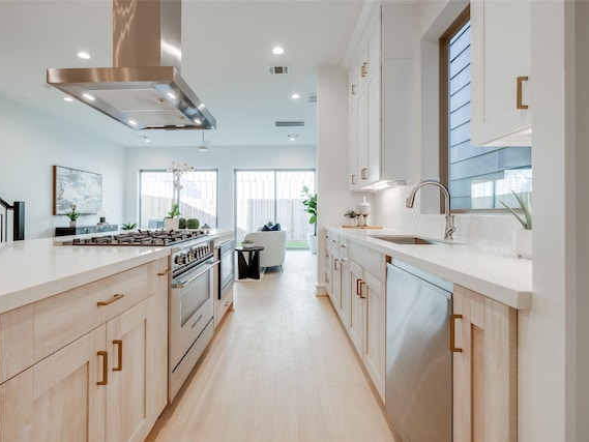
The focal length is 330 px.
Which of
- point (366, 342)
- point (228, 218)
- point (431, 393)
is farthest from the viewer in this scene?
point (228, 218)

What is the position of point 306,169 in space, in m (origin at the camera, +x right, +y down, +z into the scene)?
(0.33, -1.41, 9.06)

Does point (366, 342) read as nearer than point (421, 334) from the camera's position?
No

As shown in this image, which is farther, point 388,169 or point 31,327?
point 388,169

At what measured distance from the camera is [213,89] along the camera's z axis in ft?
16.4

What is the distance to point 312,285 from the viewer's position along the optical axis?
4.89 metres

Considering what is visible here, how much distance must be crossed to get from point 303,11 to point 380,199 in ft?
6.87

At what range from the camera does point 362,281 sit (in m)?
2.07

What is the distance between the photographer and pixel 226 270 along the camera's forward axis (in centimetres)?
312

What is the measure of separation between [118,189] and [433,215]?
8504 mm

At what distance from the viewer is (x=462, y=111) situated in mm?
2416

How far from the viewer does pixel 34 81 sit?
462 centimetres

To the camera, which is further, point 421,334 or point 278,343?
point 278,343

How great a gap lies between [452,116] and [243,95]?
3.55 meters

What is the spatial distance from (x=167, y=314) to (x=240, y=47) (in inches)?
126

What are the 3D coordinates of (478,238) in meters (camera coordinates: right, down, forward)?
(1.03, 0.10, 1.87)

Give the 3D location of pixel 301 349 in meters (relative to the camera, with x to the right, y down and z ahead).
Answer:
(0.05, 0.98, 2.54)

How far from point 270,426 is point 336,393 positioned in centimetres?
46

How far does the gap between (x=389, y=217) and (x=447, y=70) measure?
1.48m

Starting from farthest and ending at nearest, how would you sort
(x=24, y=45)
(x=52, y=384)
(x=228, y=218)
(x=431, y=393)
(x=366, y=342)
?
(x=228, y=218)
(x=24, y=45)
(x=366, y=342)
(x=431, y=393)
(x=52, y=384)

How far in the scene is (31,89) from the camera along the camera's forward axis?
4.91 m

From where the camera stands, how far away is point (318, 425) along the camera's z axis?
162 centimetres

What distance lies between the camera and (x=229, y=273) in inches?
130
